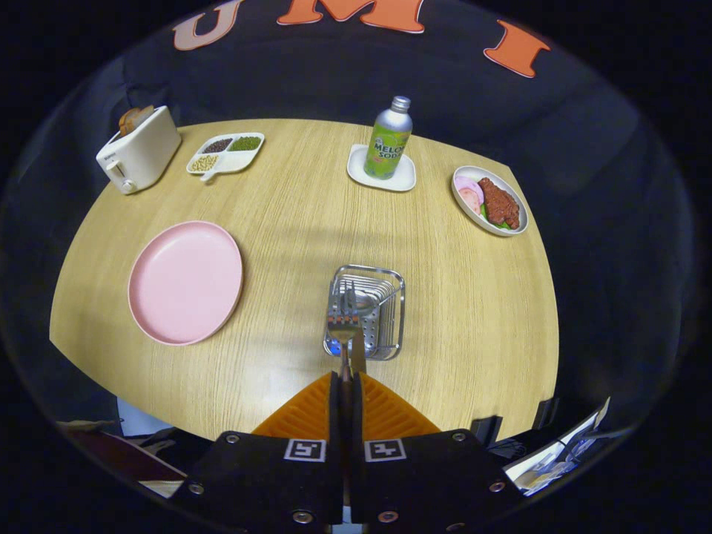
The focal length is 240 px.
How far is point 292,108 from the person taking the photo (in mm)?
559

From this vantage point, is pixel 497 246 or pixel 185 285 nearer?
pixel 185 285

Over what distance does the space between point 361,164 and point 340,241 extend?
0.211 meters

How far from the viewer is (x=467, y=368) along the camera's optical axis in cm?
29.0

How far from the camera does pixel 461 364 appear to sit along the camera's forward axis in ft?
0.957

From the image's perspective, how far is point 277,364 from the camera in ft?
0.876

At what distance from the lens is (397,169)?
1.480 ft

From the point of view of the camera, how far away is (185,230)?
1.019ft

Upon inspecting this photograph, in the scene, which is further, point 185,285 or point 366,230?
point 366,230

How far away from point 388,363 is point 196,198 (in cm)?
45.1

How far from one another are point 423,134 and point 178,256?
726mm

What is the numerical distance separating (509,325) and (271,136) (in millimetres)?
662

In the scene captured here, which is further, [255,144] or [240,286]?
[255,144]

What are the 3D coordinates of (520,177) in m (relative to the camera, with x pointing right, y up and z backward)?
(0.584, 0.370, -0.661)

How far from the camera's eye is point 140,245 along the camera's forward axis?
30.5 centimetres

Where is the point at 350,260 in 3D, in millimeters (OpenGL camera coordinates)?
(-8, 11, -352)

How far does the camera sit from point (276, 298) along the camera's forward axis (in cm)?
31.0
